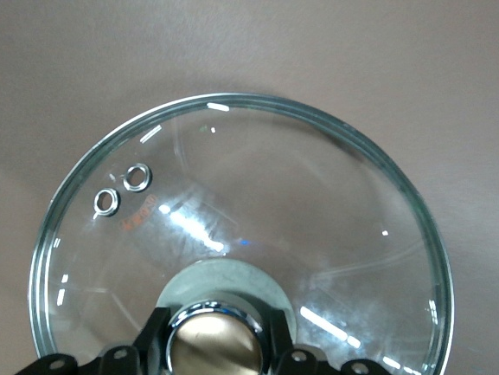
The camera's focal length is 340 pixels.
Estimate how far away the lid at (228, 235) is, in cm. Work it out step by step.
Physical size ≈ 21.7 cm
Edge pixels: (46, 215), (446, 259)
Apparent size = sqrt((446 - 46)^2 + (259 - 215)^2) = 402 px
Depth = focal length * physical size / apparent size = 340 * 21.7 / 402 = 18.4 cm
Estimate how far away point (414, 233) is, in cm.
18.2
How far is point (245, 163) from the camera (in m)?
0.191
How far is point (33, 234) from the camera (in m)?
0.268
